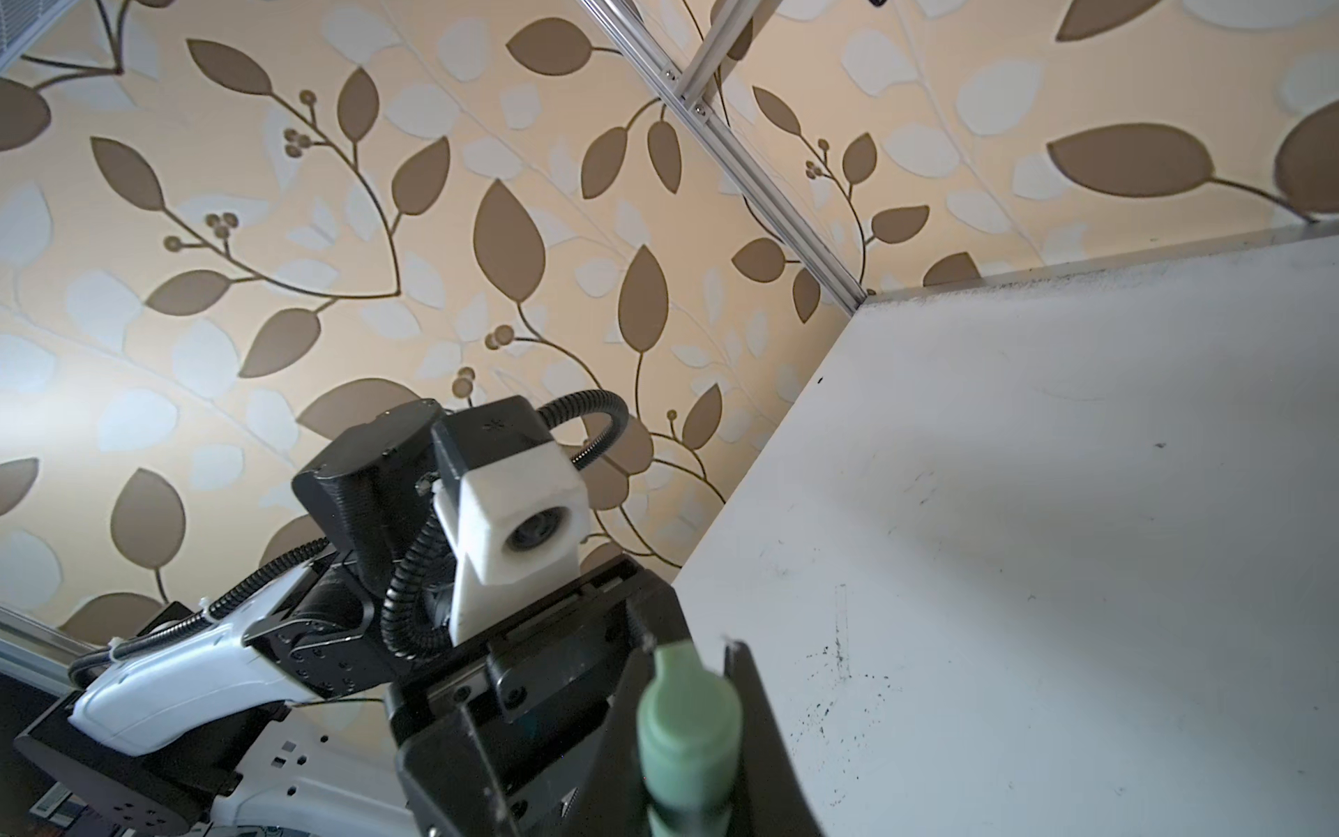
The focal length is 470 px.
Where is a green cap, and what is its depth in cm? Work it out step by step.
Location: (690, 713)
Edges: (637, 727), (741, 727)
Span in the image = 741 − 637 = 104 px
Physical span ≈ 1.5 cm
Depth = focal length × physical span / span in the image = 470 × 1.5 / 104 = 6.8 cm
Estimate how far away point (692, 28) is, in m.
0.618
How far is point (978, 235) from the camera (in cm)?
57.1
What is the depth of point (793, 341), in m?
0.836
